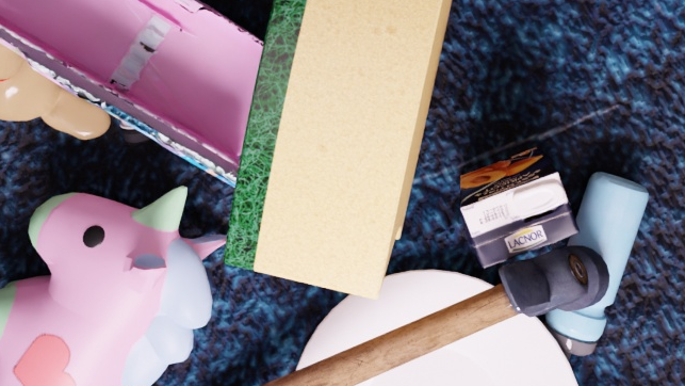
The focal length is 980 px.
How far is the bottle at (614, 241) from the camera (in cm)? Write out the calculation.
Edge pixels: (623, 178), (565, 353)
Real size ≈ 12.4 cm
Size in the image = √((623 − 565)² + (353 − 178)²) = 184 px
Depth = focal length × real size ÷ size in the image = 980 × 12.4 ÷ 184 = 66.0 cm
